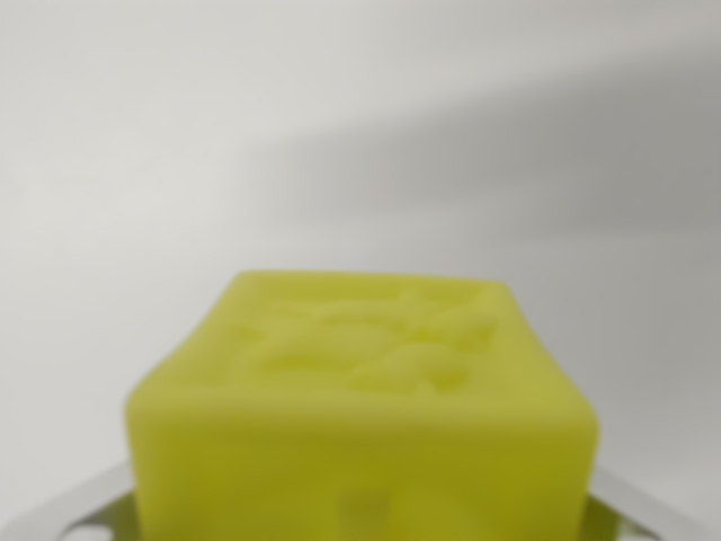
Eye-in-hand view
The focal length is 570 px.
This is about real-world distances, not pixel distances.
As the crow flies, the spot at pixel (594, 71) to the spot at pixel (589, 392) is 153 millimeters.
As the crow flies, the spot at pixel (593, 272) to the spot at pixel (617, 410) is 77 millimeters.
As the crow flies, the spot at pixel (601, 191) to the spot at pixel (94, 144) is 227 millimeters.
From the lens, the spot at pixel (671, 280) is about 270 millimeters away.
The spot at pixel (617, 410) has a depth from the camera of 291 millimeters.
